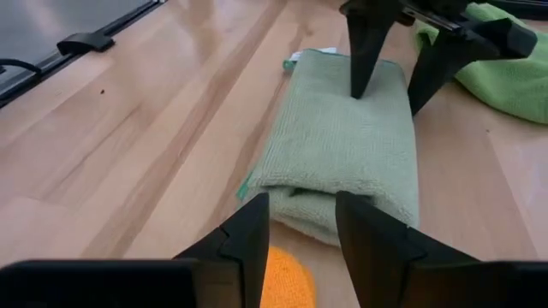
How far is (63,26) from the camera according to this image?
0.368 meters

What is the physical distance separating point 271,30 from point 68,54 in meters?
0.245

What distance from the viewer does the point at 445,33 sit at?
0.229 m

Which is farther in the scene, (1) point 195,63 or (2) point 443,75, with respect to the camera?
(1) point 195,63

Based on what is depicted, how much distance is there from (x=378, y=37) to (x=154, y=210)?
204 millimetres

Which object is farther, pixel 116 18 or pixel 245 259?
pixel 116 18

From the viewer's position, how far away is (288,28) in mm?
373

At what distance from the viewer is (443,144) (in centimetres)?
22.5

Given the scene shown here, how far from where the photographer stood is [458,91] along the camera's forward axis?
0.280 meters

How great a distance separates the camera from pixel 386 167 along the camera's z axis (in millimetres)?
170

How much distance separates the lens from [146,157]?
207 mm

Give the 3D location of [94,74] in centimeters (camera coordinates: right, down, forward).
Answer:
(-18.7, -8.3, 28.3)

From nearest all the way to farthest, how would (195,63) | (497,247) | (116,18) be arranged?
(497,247)
(195,63)
(116,18)

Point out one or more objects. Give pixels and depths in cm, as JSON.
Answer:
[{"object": "folded sage green towel", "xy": [343, 146], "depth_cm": 18.1}]

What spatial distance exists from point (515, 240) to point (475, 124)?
11.4 cm

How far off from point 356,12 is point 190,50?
0.195m

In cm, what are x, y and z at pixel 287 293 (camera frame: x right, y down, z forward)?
(0.6, 6.8, 13.6)

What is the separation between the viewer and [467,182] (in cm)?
19.9
